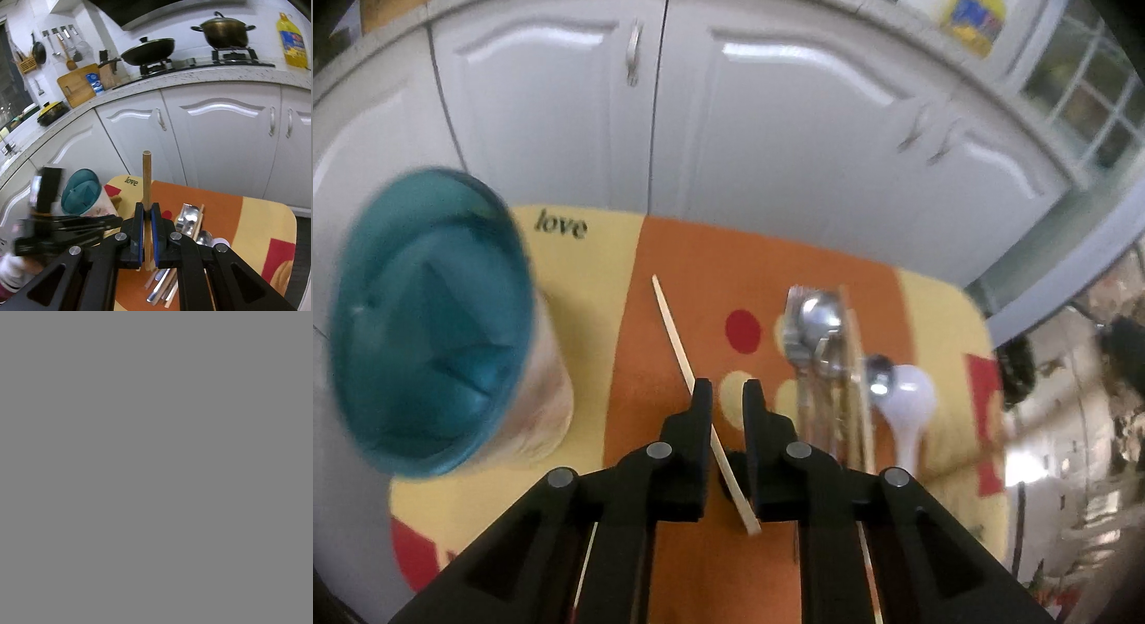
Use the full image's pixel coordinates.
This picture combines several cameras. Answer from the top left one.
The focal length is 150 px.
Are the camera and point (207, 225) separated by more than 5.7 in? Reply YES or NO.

YES

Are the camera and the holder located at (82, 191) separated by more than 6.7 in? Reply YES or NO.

YES

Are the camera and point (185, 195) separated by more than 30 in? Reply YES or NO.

NO

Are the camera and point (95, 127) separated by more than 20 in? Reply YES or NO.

YES

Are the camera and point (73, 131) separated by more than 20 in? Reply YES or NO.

YES

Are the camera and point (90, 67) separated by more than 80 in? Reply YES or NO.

NO

